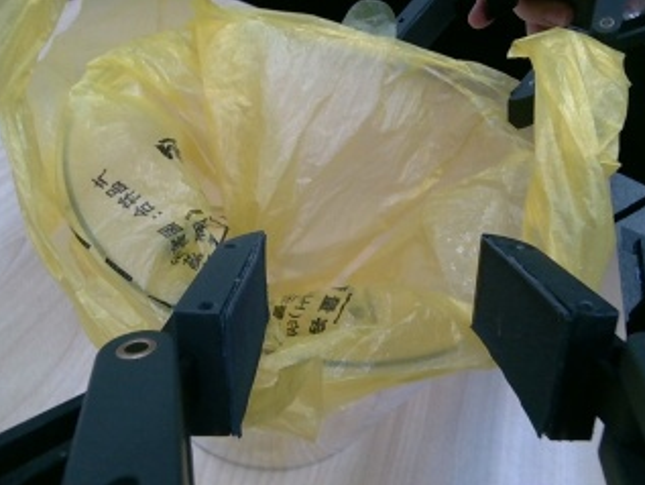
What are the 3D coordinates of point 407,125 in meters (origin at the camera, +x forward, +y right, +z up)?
(0.178, 0.035, 0.048)

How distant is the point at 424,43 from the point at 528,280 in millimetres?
169

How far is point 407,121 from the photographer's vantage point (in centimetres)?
17.8

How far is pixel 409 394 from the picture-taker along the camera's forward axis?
265 millimetres

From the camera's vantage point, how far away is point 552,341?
7.3 cm

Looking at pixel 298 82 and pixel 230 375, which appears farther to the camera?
pixel 298 82

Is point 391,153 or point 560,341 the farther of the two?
point 391,153

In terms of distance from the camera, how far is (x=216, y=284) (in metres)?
0.080

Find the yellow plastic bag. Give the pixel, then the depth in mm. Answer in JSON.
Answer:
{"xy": [330, 172], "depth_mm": 175}

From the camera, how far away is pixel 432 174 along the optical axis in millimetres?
181

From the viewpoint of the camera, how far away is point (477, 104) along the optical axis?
178 millimetres

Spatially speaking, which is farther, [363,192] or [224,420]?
[363,192]

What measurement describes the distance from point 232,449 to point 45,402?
3.87 inches

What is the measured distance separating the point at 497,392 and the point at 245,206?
20.9cm

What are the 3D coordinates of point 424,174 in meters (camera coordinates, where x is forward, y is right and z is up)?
(0.180, 0.042, 0.028)

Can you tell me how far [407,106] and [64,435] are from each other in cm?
15.7

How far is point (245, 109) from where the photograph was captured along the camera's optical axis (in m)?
0.175

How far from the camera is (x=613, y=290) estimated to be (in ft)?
1.162
